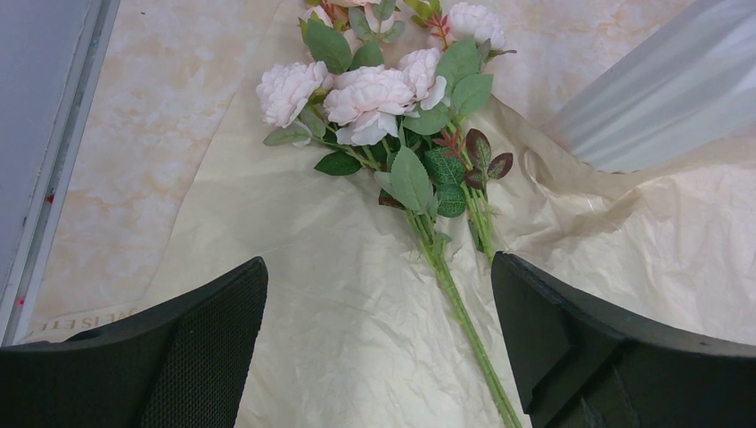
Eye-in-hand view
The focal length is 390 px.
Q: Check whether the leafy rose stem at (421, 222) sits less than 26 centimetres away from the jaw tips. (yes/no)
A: Yes
